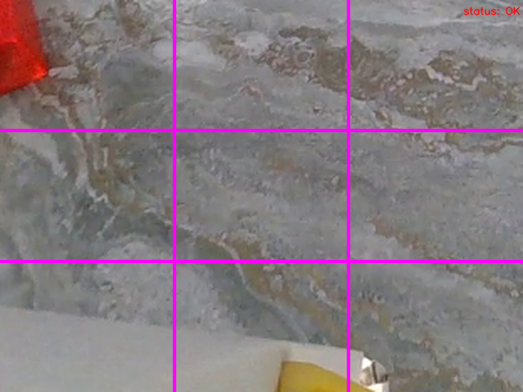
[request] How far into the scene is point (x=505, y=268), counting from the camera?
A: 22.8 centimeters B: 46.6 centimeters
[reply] A
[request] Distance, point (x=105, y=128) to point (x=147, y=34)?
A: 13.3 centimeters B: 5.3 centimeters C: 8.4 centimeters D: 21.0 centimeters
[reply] B
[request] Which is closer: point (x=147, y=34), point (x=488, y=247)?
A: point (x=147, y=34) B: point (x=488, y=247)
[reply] B
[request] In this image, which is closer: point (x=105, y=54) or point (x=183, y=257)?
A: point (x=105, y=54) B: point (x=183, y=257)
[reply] B
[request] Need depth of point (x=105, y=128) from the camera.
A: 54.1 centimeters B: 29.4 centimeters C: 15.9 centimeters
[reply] B
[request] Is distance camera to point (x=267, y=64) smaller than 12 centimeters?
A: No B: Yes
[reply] A
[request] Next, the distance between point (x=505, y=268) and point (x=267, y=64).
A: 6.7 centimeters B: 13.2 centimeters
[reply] B
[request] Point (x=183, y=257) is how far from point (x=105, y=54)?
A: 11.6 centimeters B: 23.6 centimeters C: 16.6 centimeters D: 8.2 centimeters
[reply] A
